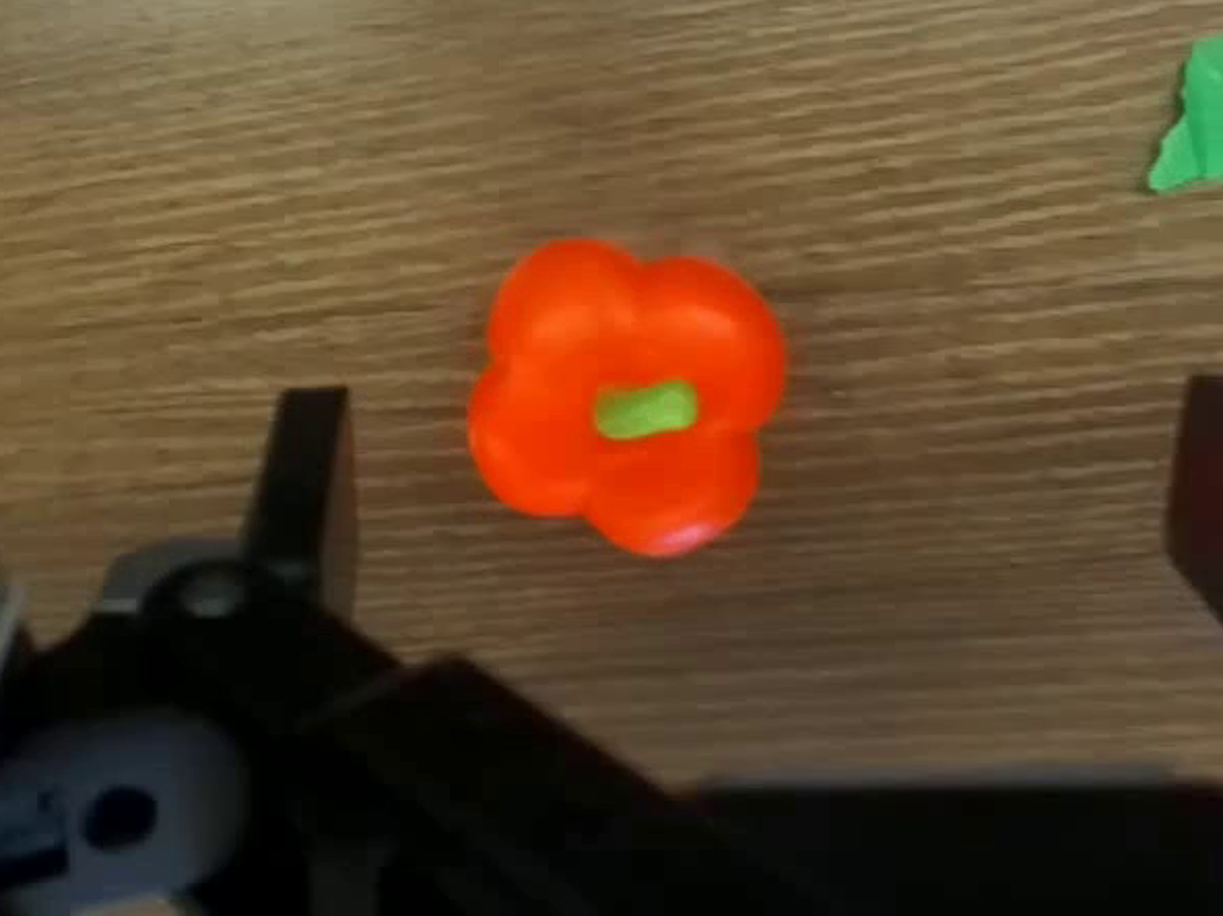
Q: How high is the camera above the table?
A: 288 mm
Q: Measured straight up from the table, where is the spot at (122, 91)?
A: 0 mm
